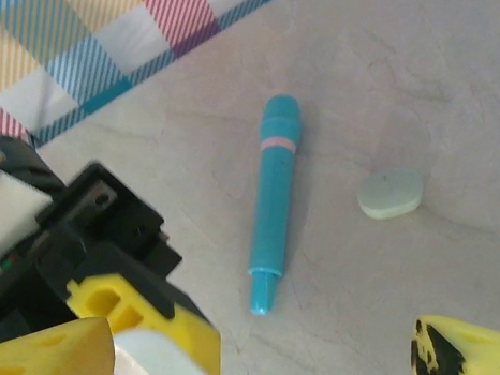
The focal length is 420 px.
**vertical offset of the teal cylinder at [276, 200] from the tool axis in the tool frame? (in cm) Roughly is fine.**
Go 13cm down.

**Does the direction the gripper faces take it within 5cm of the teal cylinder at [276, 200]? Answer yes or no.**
No.

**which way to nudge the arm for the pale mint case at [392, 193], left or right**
Right!

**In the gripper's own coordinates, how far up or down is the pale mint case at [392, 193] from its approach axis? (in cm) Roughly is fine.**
Go 11cm down.

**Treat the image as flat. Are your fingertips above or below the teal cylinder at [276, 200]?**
In the image, the fingertips are below the teal cylinder at [276, 200].

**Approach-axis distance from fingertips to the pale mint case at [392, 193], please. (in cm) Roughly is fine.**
Estimated 27cm.

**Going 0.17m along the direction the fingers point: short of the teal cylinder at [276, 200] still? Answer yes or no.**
Yes.

